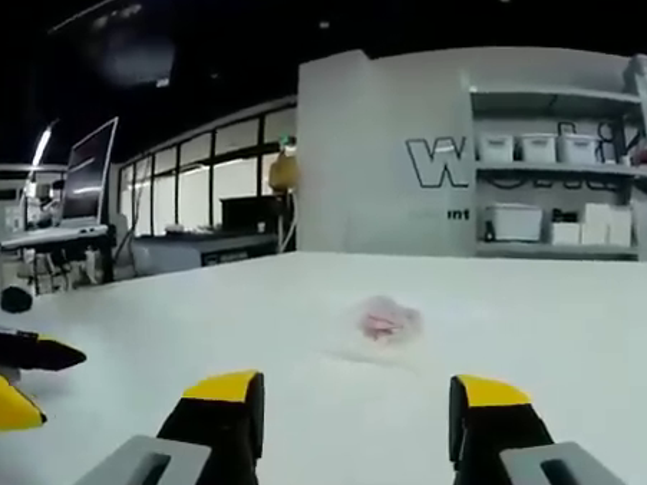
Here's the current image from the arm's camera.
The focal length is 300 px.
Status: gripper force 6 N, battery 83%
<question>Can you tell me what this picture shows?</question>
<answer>A gripper with yellow-tipped black fingers faces a small, crumpled-looking pinkish item, with shelves of white bins and a workshop-like room in the background.</answer>
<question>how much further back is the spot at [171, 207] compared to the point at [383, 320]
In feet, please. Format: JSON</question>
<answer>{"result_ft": 14.9}</answer>
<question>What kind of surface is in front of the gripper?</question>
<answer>A smooth white tabletop</answer>
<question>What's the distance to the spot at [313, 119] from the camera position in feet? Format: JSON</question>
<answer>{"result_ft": 9.7}</answer>
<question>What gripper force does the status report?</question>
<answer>The reported gripper force is 6 N.</answer>
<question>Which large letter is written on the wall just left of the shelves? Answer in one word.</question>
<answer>W</answer>
